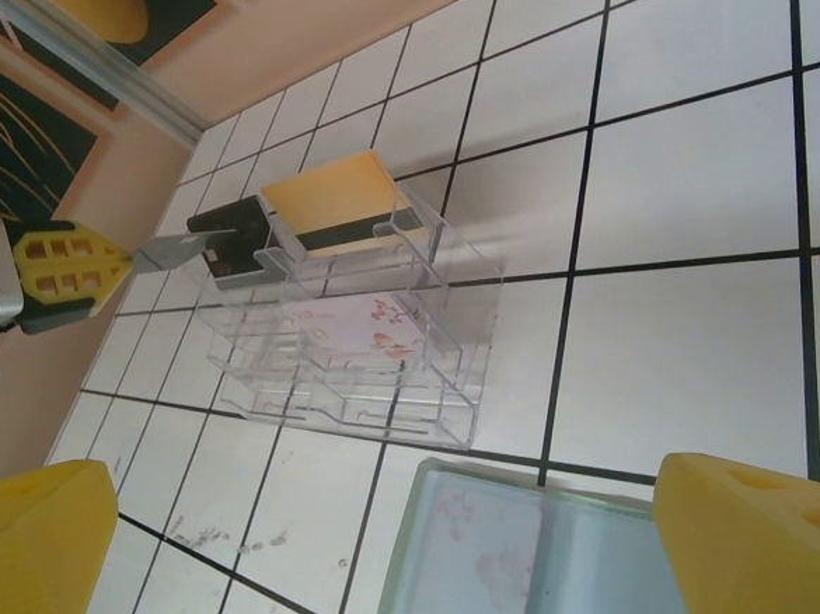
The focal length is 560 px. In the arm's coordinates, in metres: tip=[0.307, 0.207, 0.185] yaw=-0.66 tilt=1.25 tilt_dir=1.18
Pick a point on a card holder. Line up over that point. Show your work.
Card holder: pixel (358, 384)
Going straight down, the gripper lands: below the image
Gap right in the image ≈ -0.153 m
Gap up in the image ≈ 0.146 m
Image right, in the arm's axes = (cos(yaw), sin(yaw)) = (cos(-0.66), sin(-0.66)) = (0.790, -0.613)
Image up, in the arm's axes = (-sin(yaw), cos(yaw)) = (0.613, 0.790)
Move = gap right × image right + gap up × image up = -0.153 × (0.790, -0.613) + 0.146 × (0.613, 0.790) = (-0.031, 0.209) m
Goal = tip + move = (0.307, 0.207) + (-0.031, 0.209) = (0.276, 0.416) m
Distance to move = √((-0.031)² + 0.209²) = 0.211 m
Lined up already (within 0.02 m)? 0.211 ≥ 0.02, so no
